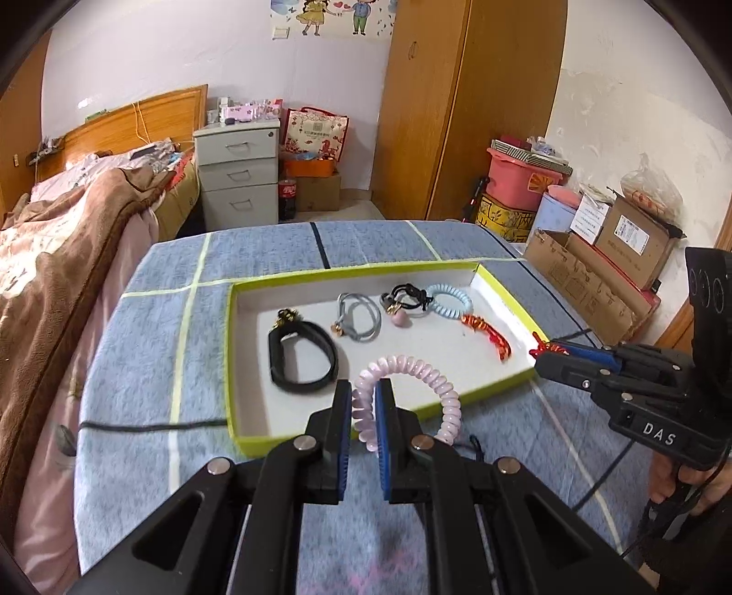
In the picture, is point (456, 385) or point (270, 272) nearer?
point (456, 385)

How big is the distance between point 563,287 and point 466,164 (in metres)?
0.658

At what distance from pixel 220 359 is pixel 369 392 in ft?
0.489

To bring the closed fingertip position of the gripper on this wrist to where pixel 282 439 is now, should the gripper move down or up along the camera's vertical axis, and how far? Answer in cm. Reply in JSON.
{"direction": "down", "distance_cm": 3.6}

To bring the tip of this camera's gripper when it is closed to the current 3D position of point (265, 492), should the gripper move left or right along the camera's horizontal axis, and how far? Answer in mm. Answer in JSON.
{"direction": "left", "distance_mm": 24}

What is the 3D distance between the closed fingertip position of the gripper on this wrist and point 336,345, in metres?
0.112

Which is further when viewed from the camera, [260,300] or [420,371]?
[260,300]

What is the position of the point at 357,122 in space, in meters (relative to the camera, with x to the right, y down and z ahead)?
(-0.027, -1.191, 1.449)

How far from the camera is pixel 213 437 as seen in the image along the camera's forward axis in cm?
16.3

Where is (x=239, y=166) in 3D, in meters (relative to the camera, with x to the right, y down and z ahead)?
(-0.557, -0.672, 1.062)

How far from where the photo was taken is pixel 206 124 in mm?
1124

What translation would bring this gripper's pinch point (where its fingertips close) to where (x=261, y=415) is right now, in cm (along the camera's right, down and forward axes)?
(-7.1, 3.7, 5.3)

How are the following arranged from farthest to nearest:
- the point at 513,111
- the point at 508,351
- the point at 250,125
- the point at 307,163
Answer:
the point at 307,163
the point at 250,125
the point at 513,111
the point at 508,351

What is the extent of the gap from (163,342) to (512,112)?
52.78 inches

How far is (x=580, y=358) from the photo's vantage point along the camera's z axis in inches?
5.18

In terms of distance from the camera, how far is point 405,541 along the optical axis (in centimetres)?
13.1

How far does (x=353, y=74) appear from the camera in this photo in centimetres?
121.8

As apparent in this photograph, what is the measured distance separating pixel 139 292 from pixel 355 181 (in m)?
1.737

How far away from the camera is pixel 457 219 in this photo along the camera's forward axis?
1166 millimetres

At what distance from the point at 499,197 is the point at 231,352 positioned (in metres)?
1.149

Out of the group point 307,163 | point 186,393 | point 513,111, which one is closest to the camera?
point 186,393

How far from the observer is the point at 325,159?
139.7cm

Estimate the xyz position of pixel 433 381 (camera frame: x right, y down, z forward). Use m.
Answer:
(0.035, 0.033, 0.134)

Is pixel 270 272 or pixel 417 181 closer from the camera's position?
pixel 270 272

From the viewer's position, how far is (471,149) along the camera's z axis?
93.4 centimetres

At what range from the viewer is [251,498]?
63mm

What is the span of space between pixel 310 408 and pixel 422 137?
1.216 meters
